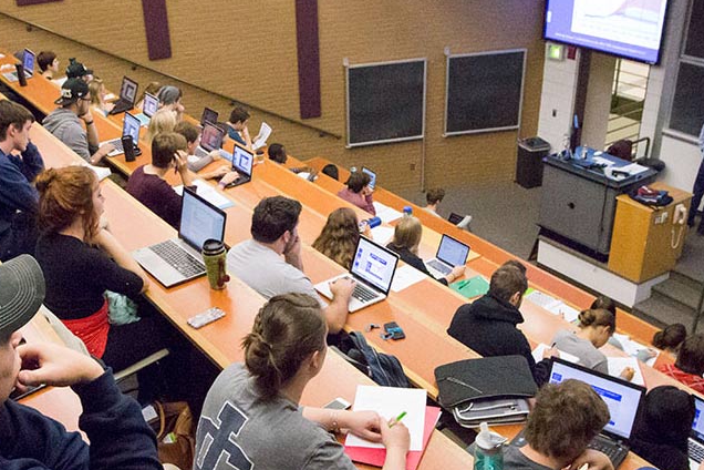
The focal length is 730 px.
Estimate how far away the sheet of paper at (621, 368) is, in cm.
467.2
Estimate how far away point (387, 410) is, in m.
2.568
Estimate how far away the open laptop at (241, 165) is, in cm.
605.1
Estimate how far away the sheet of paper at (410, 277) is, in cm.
460.2
